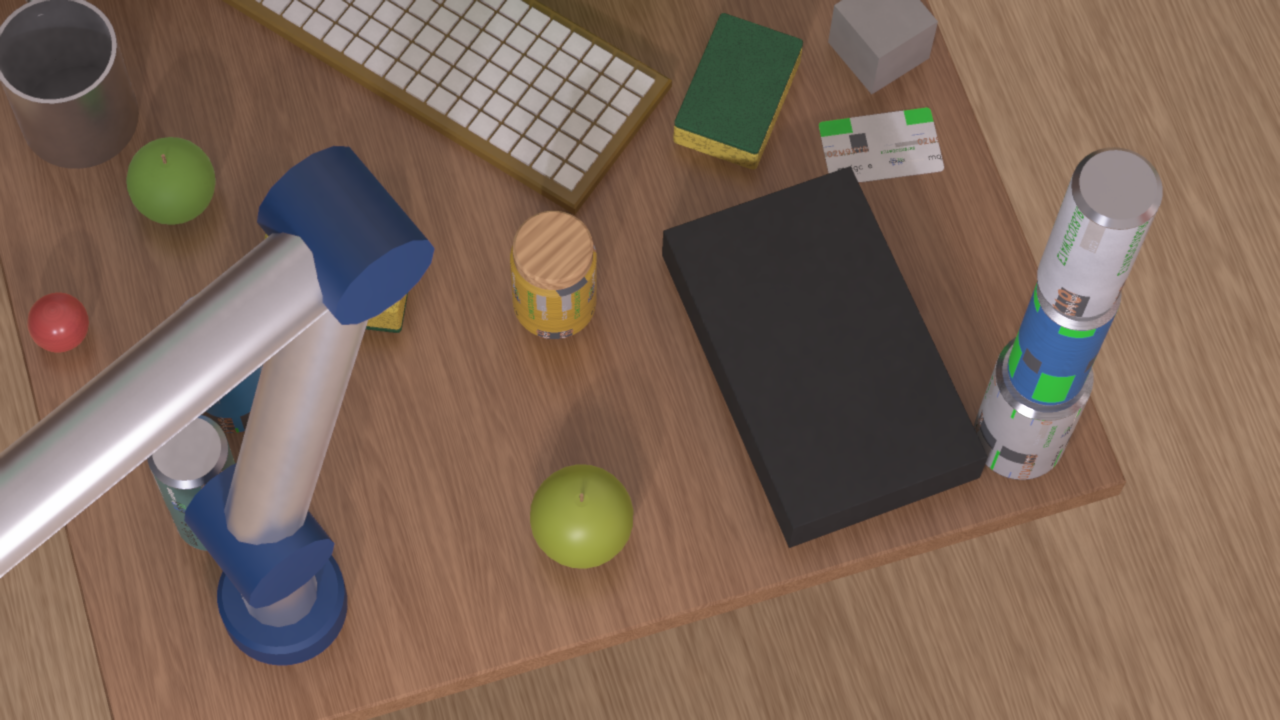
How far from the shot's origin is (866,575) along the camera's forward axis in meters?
2.792

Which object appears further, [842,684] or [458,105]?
[842,684]

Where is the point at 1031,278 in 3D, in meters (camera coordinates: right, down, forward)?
(0.287, -0.060, 1.924)

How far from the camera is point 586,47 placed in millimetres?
1974

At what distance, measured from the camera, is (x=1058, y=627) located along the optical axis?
9.100 ft

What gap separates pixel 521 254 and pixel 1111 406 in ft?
4.005

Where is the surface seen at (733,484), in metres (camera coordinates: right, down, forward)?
(0.066, 0.088, 1.858)

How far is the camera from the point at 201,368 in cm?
138.0

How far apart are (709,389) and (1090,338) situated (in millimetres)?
334

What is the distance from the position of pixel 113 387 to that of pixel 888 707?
59.11 inches

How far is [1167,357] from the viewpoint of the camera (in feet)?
9.505

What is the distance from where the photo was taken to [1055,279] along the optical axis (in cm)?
160.1

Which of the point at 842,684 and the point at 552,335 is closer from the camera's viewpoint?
the point at 552,335

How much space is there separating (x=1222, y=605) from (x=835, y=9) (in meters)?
1.092

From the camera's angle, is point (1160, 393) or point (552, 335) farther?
point (1160, 393)

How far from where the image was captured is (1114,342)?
2903mm

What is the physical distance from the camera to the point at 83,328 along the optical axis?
186.7cm
